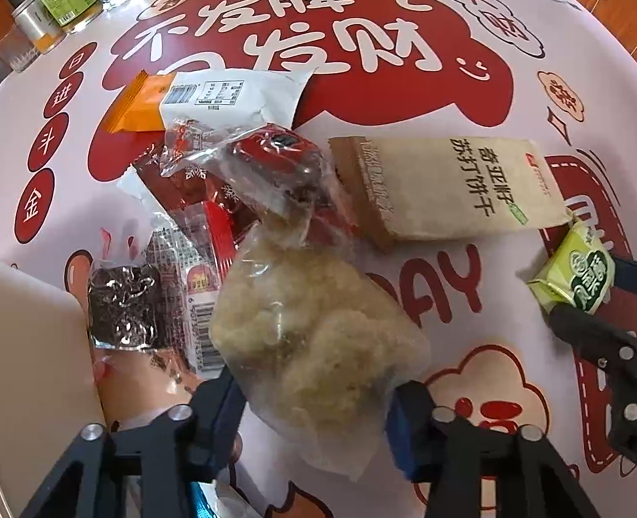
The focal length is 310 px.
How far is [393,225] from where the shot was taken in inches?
5.04

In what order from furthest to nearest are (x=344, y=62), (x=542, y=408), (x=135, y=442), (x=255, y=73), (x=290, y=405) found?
(x=344, y=62), (x=255, y=73), (x=542, y=408), (x=290, y=405), (x=135, y=442)

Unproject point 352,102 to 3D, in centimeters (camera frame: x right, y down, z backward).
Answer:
(2.0, -9.2, -16.4)

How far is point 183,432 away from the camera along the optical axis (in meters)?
0.066

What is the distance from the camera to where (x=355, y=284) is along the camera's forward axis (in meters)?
0.104

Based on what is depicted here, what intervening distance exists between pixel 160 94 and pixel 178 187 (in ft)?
0.254

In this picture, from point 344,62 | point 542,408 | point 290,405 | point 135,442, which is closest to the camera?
point 135,442

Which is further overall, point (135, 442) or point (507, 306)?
point (507, 306)

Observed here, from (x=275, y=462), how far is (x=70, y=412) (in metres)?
0.098

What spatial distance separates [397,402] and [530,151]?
156 mm

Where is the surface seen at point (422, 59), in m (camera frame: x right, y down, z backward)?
(0.074, -0.141, -0.176)

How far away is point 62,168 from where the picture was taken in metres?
0.166

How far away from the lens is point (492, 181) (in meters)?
0.133

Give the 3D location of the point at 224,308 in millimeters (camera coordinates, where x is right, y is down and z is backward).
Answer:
(-32, 17, -102)

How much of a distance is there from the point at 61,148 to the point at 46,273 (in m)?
0.108

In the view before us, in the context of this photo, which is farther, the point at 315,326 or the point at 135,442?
the point at 315,326

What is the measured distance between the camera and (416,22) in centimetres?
19.2

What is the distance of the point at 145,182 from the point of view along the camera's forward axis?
13.2cm

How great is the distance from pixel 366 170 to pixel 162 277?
0.106 m

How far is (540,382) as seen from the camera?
11.9cm

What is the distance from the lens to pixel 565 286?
11.2 centimetres

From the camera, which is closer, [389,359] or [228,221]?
[389,359]

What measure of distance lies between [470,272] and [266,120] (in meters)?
0.126
